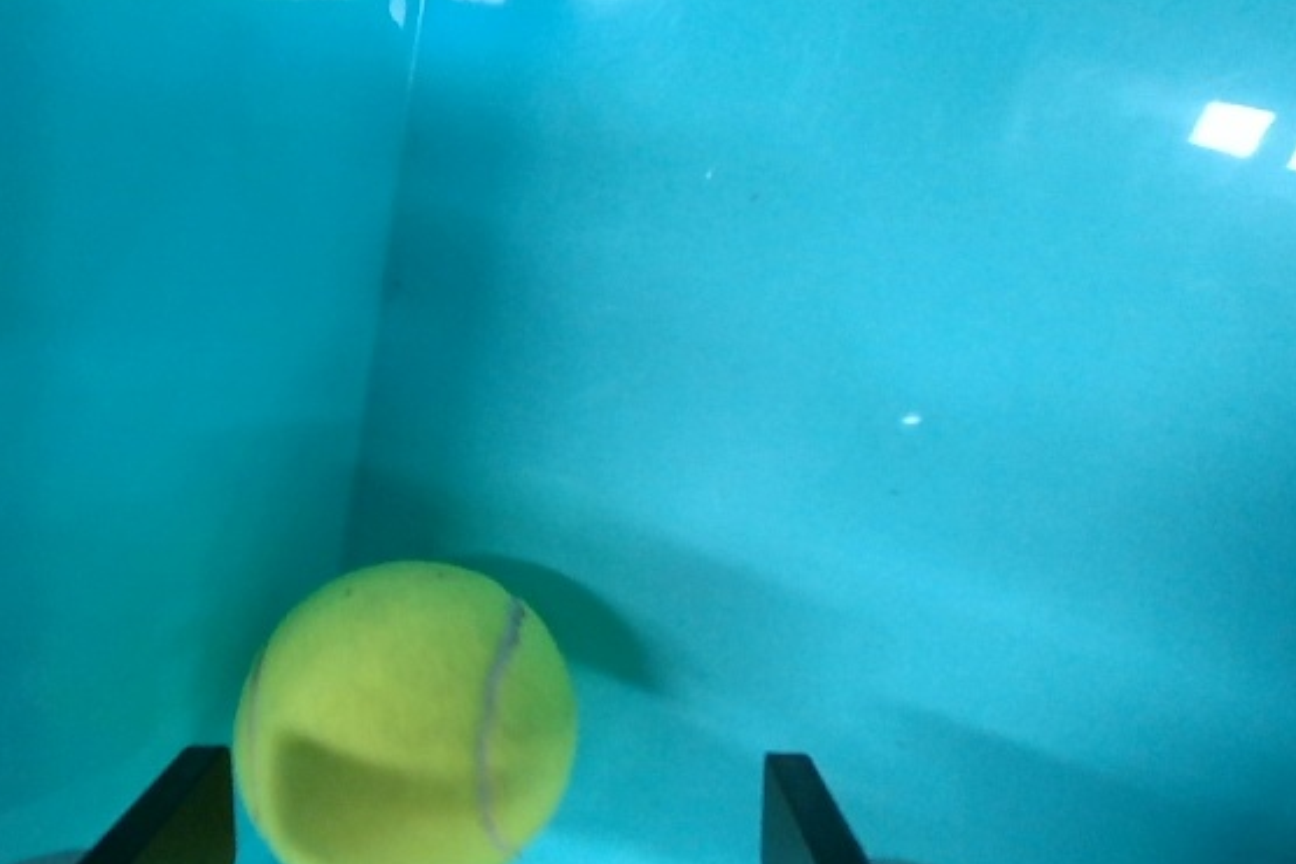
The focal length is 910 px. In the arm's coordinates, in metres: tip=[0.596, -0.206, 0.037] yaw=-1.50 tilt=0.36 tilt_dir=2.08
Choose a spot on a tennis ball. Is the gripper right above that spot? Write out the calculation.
Tennis ball: at (406, 709)
Where the gripper would land: (506, 771)
Offset right in the image ≈ -0.016 m
Offset up in the image ≈ 0.014 m
Image right, in the arm's axes = (cos(yaw), sin(yaw)) = (cos(-1.50), sin(-1.50)) = (0.071, -0.997)
Image up, in the arm's axes = (-sin(yaw), cos(yaw)) = (0.997, 0.071)
Move = offset right × image right + offset up × image up = -0.016 × (0.071, -0.997) + 0.014 × (0.997, 0.071) = (0.013, 0.017) m
Target = tip + move = (0.596, -0.206) + (0.013, 0.017) = (0.609, -0.189) m
Distance to move = √(0.013² + 0.017²) = 0.021 m
Lined up (within 0.02 m)? 0.021 ≥ 0.02, so no
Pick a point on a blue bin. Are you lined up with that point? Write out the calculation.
Blue bin: at (784, 275)
Where the gripper would land: (506, 771)
Offset right in the image ≈ 0.042 m
Offset up in the image ≈ 0.087 m
Image right, in the arm's axes = (cos(yaw), sin(yaw)) = (cos(-1.50), sin(-1.50)) = (0.071, -0.997)
Image up, in the arm's axes = (-sin(yaw), cos(yaw)) = (0.997, 0.071)
Move = offset right × image right + offset up × image up = 0.042 × (0.071, -0.997) + 0.087 × (0.997, 0.071) = (0.090, -0.036) m
Target = tip + move = (0.596, -0.206) + (0.090, -0.036) = (0.686, -0.242) m
Distance to move = √(0.090² + (-0.036)²) = 0.097 m
Lined up (within 0.02 m)? 0.097 ≥ 0.02, so no
